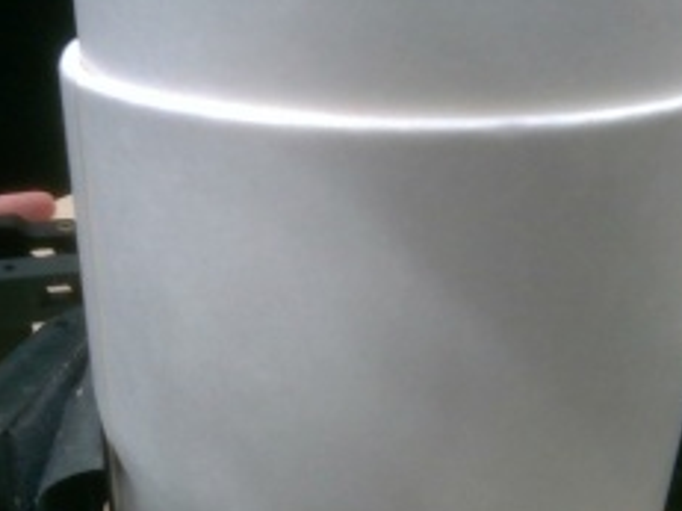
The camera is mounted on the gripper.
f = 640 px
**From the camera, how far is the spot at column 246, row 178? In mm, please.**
I'd estimate 46 millimetres.

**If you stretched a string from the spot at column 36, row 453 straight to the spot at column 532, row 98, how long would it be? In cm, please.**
About 5.8 centimetres apart.

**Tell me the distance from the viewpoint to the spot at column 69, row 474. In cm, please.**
The camera is 6.5 centimetres from the spot at column 69, row 474.

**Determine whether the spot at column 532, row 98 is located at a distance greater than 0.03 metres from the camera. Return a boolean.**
true

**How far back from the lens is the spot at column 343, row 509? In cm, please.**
5.4 centimetres, roughly.

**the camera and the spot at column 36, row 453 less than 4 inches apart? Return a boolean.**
true

